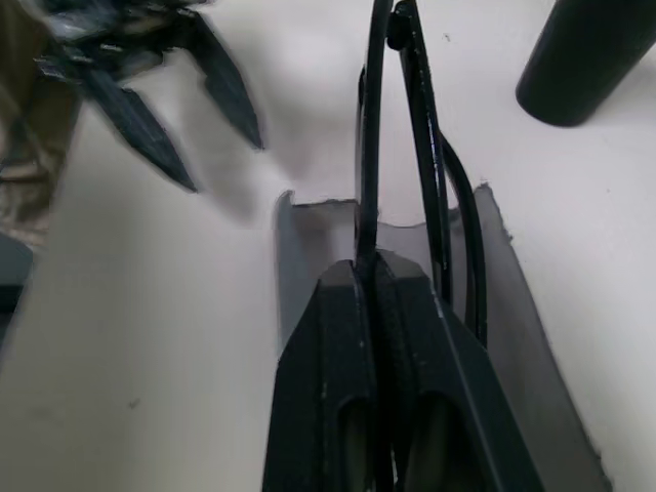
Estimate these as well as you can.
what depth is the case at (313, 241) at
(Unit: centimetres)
22.4
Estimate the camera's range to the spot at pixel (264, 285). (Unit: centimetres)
20.9
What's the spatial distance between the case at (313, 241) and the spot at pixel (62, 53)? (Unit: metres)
0.145
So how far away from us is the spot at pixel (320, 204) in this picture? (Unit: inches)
9.4
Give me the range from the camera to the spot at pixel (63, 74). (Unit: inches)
7.0
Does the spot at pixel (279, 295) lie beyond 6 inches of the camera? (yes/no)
yes
